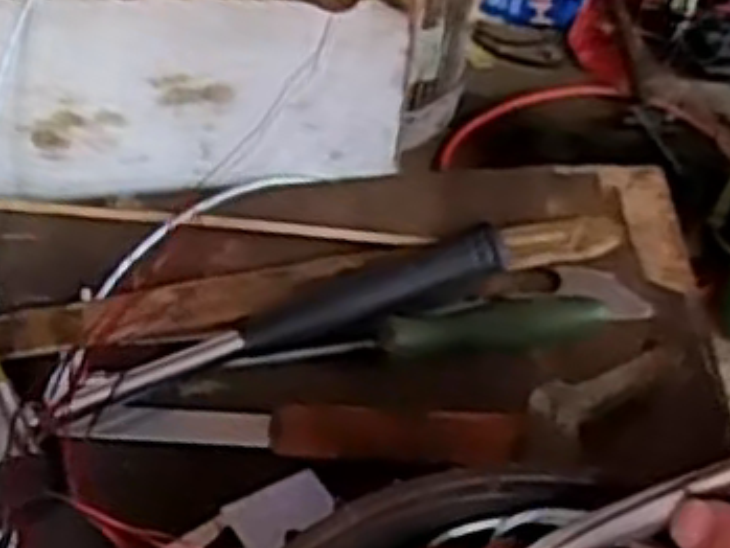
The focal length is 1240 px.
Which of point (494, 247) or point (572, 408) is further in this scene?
point (494, 247)

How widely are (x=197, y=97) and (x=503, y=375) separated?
0.198m

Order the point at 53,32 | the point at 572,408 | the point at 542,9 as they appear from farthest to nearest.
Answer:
the point at 542,9
the point at 53,32
the point at 572,408

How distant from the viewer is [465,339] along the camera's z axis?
0.583 metres

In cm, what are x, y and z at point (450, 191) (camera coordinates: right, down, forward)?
(4.1, -4.0, 63.9)

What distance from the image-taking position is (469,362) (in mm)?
578

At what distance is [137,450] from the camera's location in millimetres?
548

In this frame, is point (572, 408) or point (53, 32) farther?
point (53, 32)

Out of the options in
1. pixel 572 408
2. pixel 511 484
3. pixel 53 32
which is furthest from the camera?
pixel 53 32

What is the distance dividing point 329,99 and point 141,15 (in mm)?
101

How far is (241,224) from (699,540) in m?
0.368

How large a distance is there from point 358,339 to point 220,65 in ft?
0.480

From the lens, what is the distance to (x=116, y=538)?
0.517 m

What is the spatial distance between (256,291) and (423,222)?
0.092 metres

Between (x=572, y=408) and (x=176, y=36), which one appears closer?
(x=572, y=408)

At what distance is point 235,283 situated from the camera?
0.596 meters

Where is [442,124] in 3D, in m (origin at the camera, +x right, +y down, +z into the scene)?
(0.091, -0.182, 1.588)

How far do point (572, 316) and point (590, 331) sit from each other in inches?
0.43

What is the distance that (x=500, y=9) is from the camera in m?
1.783

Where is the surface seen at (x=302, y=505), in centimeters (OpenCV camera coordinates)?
(-2.7, 10.1, 54.0)

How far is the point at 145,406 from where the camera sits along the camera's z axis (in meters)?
0.559

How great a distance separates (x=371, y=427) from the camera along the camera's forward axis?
552mm

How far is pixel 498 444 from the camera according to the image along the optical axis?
55.4cm
